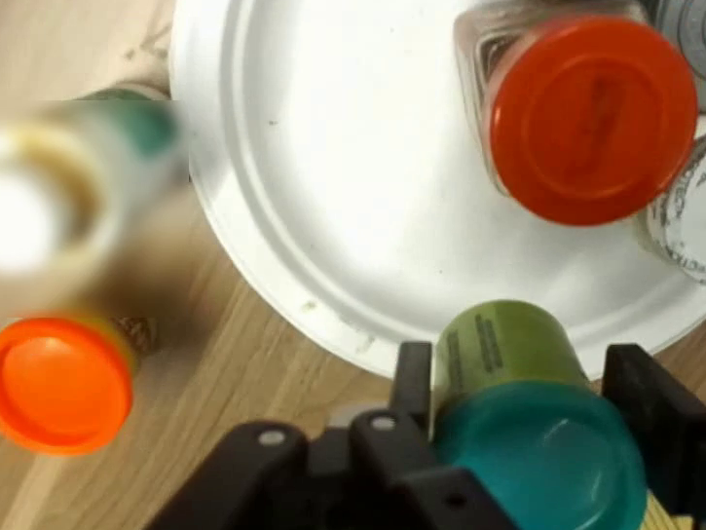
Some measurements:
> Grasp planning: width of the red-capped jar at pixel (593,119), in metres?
Approximately 0.043 m.
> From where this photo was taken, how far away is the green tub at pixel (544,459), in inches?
Approximately 5.8 in.
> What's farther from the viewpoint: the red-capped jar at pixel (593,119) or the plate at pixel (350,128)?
The plate.
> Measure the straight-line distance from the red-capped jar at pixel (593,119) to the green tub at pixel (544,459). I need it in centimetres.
Approximately 7.1 cm.
